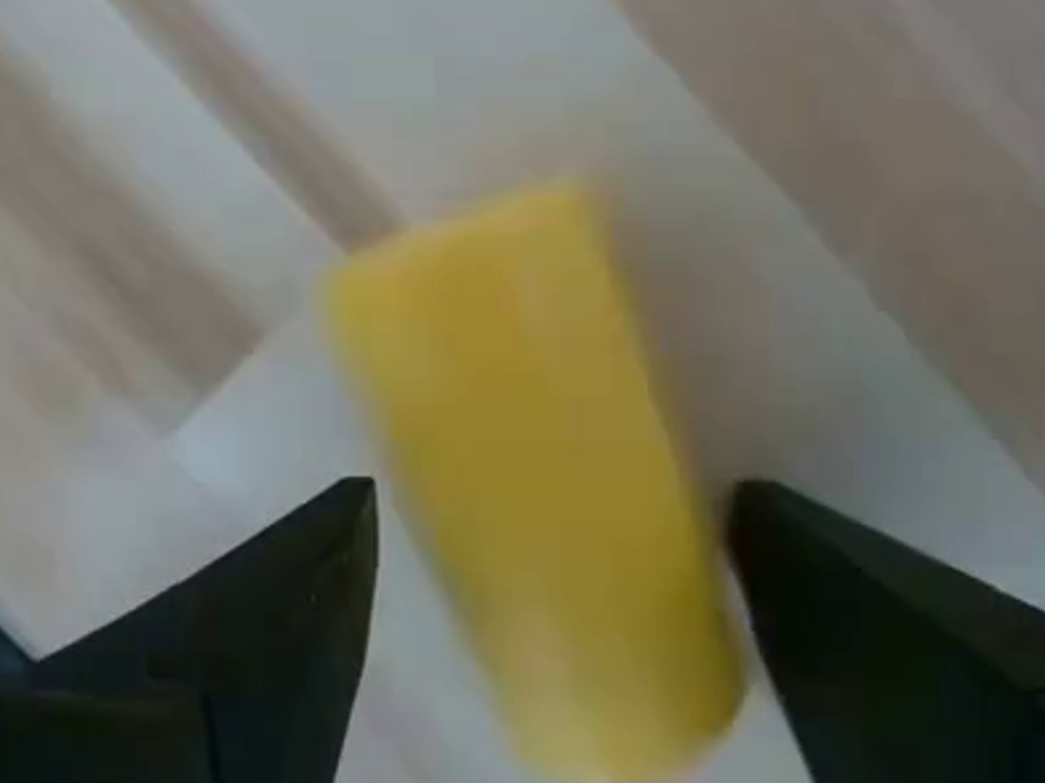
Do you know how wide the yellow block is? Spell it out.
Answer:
three centimetres
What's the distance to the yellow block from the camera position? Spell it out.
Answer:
nine centimetres
